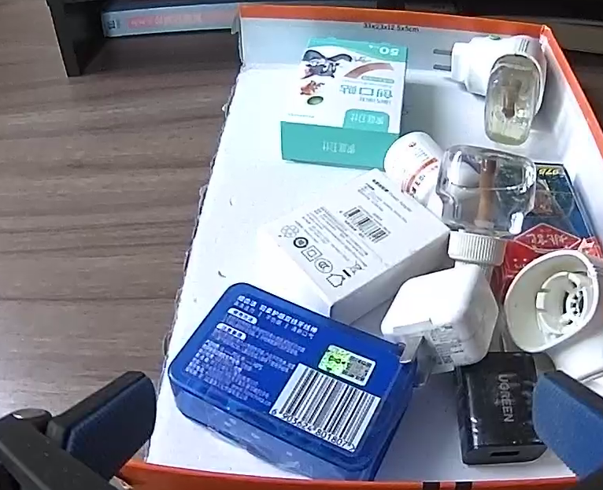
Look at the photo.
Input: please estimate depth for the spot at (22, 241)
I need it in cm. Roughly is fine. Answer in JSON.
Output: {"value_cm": 32}
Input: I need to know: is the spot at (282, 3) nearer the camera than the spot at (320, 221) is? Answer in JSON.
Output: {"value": false}
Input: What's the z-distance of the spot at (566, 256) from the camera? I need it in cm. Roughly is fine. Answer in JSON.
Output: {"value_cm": 23}
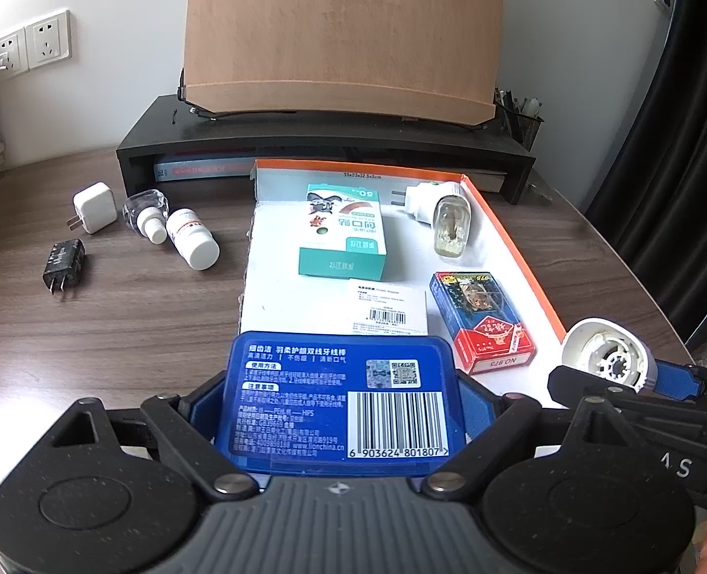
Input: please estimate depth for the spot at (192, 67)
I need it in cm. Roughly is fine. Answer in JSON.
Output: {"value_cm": 31}
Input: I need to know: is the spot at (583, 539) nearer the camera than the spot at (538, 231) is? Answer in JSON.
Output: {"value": true}
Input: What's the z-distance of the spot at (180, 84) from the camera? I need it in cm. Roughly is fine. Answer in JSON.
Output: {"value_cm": 32}
